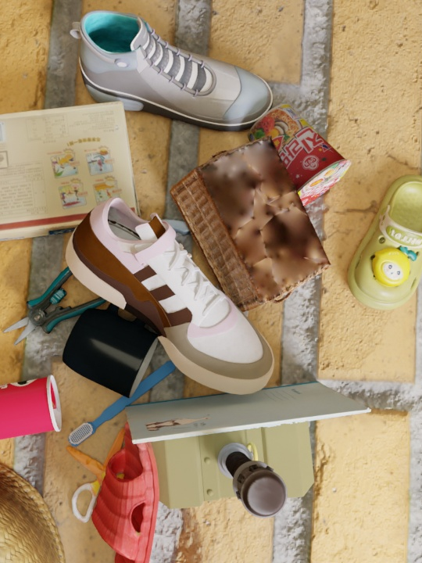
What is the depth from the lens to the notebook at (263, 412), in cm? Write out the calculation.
Edge pixels: (130, 430), (357, 401)
Actual size across the view: about 26.5 cm
Apparent size = sqrt((357 - 130)^2 + (430 - 401)^2) = 229 px
Focal length: about 720 px
Distance from the camera = focal length * actual size / apparent size = 720 * 26.5 / 229 = 83.3 cm
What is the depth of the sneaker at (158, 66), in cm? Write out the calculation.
Edge pixels: (71, 36), (272, 93)
Actual size across the view: about 25.8 cm
Apparent size = sqrt((272 - 71)^2 + (93 - 36)^2) = 209 px
Distance from the camera = focal length * actual size / apparent size = 720 * 25.8 / 209 = 88.9 cm
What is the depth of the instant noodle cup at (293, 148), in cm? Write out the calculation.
Edge pixels: (265, 114), (331, 188)
Actual size across the view: about 12.6 cm
Apparent size = sqrt((331 - 265)^2 + (188 - 114)^2) = 99 px
Distance from the camera = focal length * actual size / apparent size = 720 * 12.6 / 99 = 91.6 cm
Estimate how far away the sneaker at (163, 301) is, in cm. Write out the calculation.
Edge pixels: (84, 218), (268, 381)
Actual size across the view: about 28.7 cm
Apparent size = sqrt((268 - 84)^2 + (381 - 218)^2) = 246 px
Distance from the camera = focal length * actual size / apparent size = 720 * 28.7 / 246 = 84.0 cm
